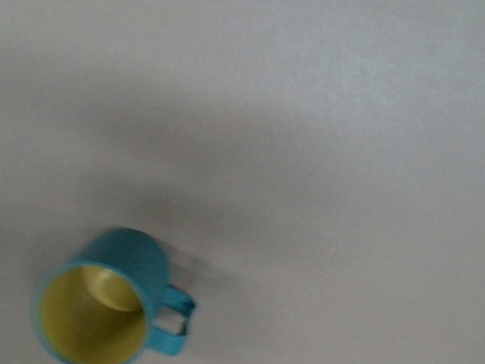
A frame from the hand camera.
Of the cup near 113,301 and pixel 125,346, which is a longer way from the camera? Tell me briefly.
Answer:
the cup near 113,301
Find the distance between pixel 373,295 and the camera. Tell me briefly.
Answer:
0.443 m, roughly.
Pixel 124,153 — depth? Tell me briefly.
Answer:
The camera is 0.431 m from pixel 124,153.
